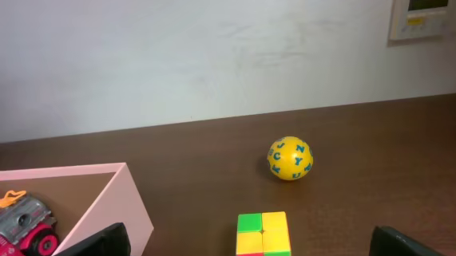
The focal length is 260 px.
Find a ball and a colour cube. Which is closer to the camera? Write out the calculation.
Ball: pixel (290, 154), depth ≈ 35.6 cm
Colour cube: pixel (263, 246), depth ≈ 23.3 cm
Depths: 23.3 < 35.6
Closer: colour cube
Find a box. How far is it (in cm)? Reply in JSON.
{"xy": [72, 191], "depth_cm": 29.8}
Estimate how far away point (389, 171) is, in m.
0.393
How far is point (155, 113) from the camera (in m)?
0.616
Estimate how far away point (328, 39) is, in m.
0.554
